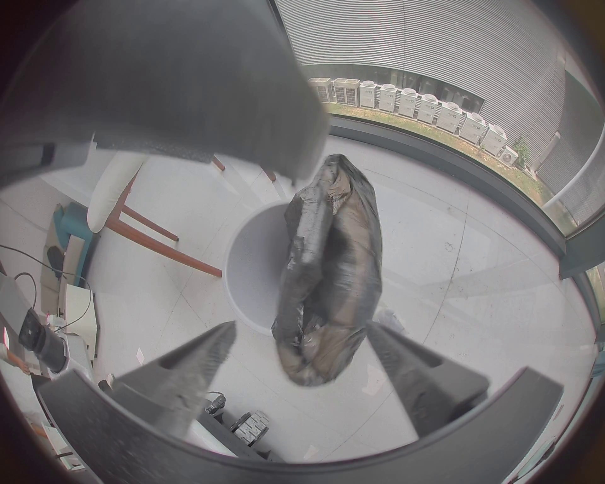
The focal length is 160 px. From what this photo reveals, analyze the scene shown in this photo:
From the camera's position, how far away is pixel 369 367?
349mm

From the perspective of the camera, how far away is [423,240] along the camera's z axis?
0.420 metres

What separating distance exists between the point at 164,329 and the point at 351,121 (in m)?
1.221

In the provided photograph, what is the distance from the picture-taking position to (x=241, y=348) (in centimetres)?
44.9

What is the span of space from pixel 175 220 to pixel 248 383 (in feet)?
2.749

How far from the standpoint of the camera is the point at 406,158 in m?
0.519

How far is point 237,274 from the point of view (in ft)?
0.964

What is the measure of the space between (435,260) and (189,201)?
3.594 feet

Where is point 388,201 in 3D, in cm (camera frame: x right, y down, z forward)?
(28.1, -13.7, 48.9)

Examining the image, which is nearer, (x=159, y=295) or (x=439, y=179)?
(x=439, y=179)

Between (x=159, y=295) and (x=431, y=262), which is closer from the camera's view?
(x=431, y=262)

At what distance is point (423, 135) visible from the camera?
46.4cm

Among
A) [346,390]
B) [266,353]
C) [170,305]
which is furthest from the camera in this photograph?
[170,305]

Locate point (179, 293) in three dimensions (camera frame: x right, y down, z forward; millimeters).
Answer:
(-525, 217, 582)

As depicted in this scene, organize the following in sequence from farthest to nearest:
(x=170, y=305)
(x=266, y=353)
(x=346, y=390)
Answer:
(x=170, y=305) > (x=266, y=353) > (x=346, y=390)

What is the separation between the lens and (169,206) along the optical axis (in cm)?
81.2

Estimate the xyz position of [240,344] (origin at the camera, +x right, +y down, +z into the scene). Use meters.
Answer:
(-0.196, 0.323, 0.454)

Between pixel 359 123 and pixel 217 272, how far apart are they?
2.633 ft

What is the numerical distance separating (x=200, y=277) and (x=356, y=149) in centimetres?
80.4

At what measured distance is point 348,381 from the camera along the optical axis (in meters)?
0.349

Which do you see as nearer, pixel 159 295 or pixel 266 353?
pixel 266 353

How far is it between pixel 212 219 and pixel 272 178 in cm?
31.7

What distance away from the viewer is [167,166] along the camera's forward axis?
104.7 centimetres
